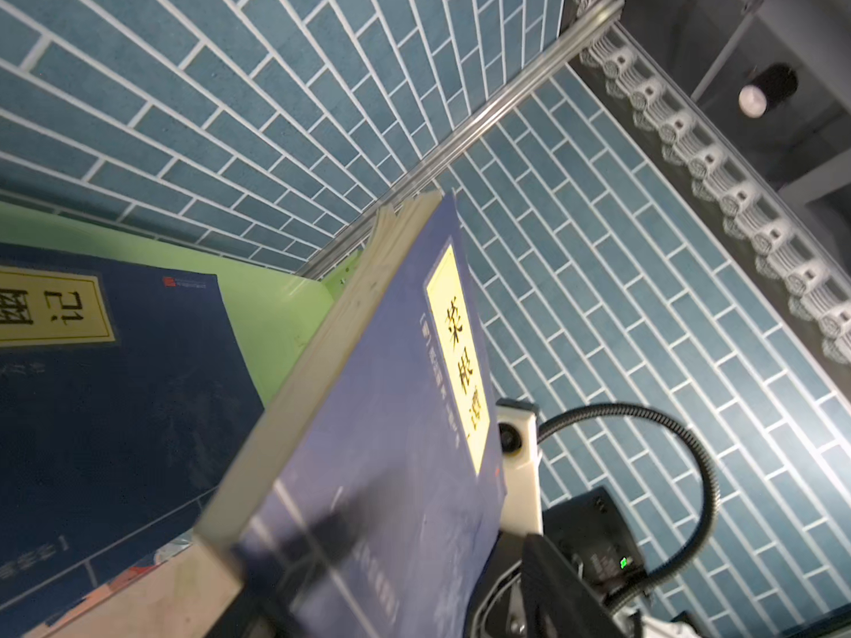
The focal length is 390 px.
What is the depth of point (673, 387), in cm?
69.5
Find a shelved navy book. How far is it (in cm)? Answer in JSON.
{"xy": [67, 404], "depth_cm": 15.5}
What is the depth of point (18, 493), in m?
0.133
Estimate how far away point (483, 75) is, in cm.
69.2
